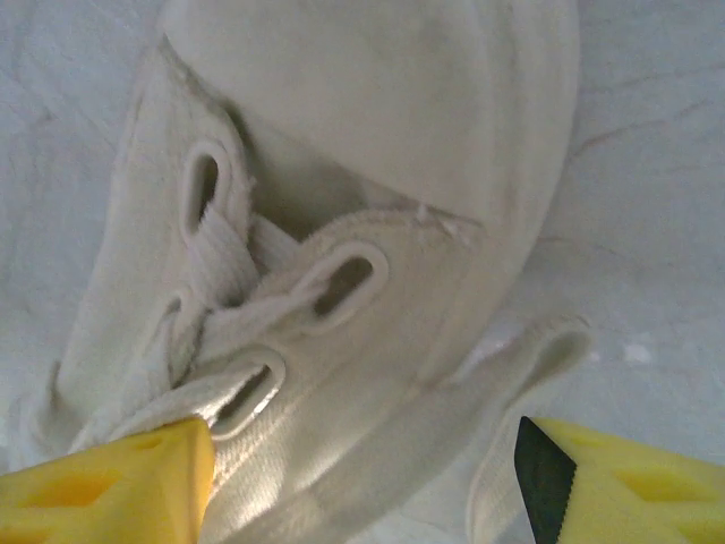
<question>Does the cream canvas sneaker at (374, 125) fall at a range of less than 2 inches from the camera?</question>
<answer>no</answer>
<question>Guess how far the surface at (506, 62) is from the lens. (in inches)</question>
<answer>4.1 inches</answer>
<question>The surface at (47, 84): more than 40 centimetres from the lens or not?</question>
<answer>no</answer>
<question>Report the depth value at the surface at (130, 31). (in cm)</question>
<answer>13.4 centimetres</answer>
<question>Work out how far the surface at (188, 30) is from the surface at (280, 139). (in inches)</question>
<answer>1.5 inches</answer>
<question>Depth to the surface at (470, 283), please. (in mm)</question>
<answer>126 millimetres</answer>
